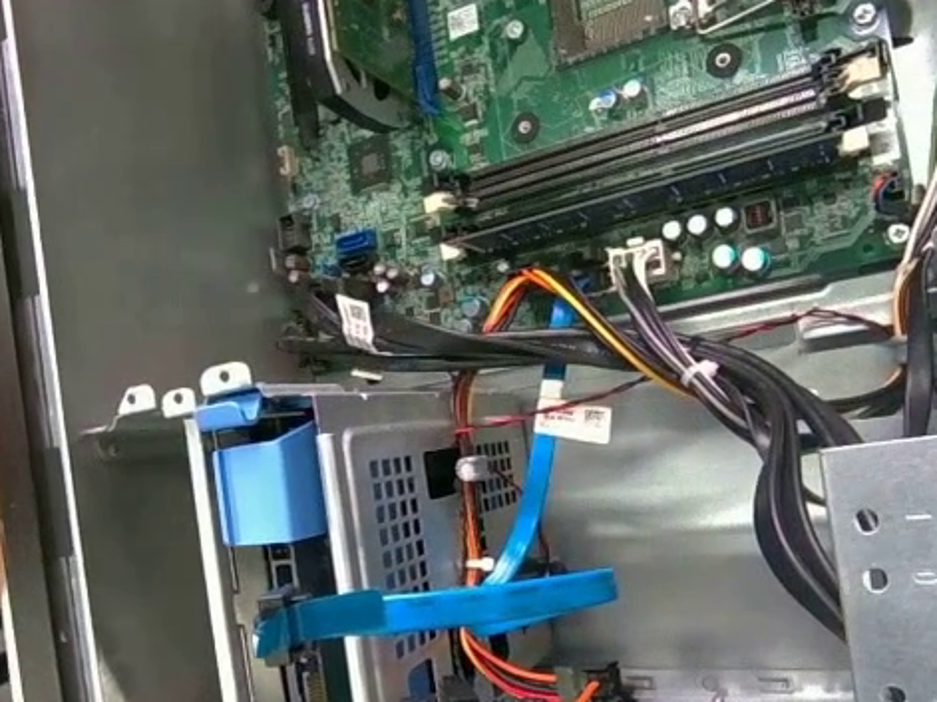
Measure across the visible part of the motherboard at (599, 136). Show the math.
Real size ≈ 25.3 cm
Edge pixels: (279, 136), (898, 136)
Size in pixels = 898 - 279 = 619 px
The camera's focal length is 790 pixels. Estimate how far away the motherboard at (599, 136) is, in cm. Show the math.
Depth = focal length · real size / size in pixels = 790 · 25.3 / 619 = 32.3 cm
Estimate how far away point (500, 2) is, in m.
0.315
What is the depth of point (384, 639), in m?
0.218
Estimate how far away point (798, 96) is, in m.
0.258
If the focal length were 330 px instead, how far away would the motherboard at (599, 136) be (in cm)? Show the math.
Depth = focal length · real size / size in pixels = 330 · 25.3 / 619 = 13.5 cm
